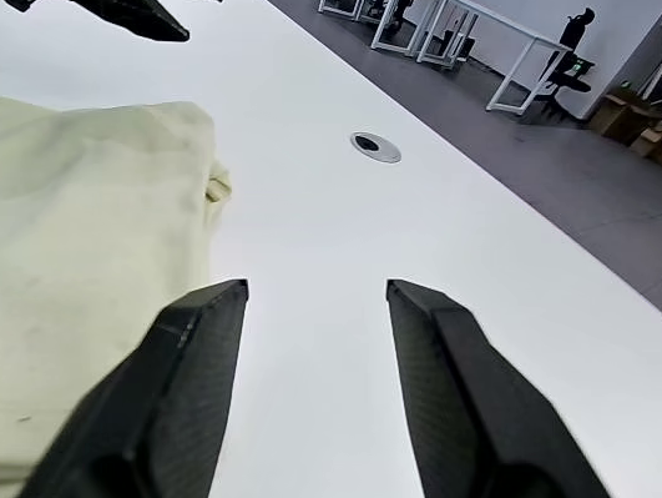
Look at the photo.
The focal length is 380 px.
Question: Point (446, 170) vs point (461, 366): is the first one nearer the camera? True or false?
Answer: false

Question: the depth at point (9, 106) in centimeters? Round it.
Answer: Looks like 25 centimeters.

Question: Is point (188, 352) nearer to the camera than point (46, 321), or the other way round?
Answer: Going with point (188, 352).

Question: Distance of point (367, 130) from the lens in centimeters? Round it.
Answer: About 44 centimeters.

